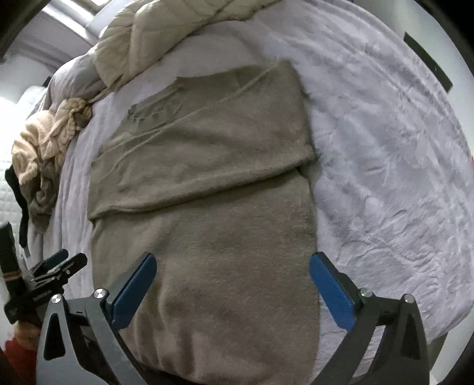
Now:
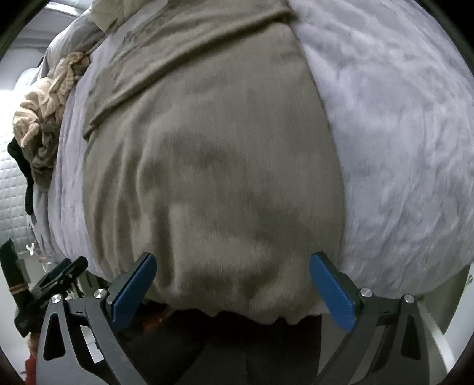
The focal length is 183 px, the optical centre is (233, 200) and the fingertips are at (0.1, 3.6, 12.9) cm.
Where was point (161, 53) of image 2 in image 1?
[172, 170]
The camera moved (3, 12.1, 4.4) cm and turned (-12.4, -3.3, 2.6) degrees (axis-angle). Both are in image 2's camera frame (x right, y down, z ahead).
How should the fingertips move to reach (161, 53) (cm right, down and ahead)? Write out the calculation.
In image 1: (172, 170)
Lens distortion: too large to triangulate
Estimated depth ~ 17.3 cm
Right of the camera ~ -9.8 cm
Down from the camera ~ -20.2 cm
From the fingertips = (right, down, depth) - fingertips = (-9.8, -20.2, 17.3) - (0.1, 3.6, 12.9) = (-9.9, -23.8, 4.4) cm
Would the fingertips close on that exact spot? no
